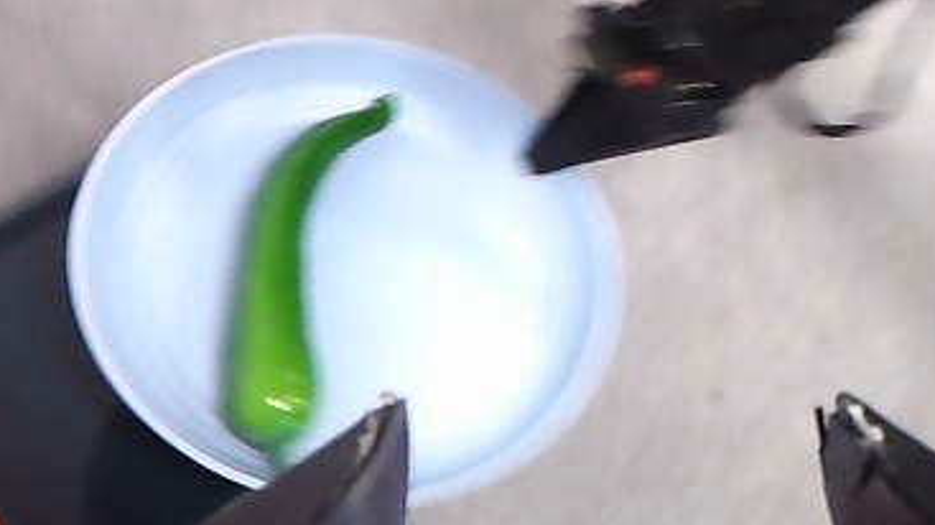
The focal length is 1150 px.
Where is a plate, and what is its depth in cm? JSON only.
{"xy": [462, 276], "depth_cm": 54.4}
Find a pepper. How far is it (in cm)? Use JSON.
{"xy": [271, 373], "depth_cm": 45.5}
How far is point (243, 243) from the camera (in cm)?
51.5
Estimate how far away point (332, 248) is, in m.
0.53
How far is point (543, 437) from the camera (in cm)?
49.7
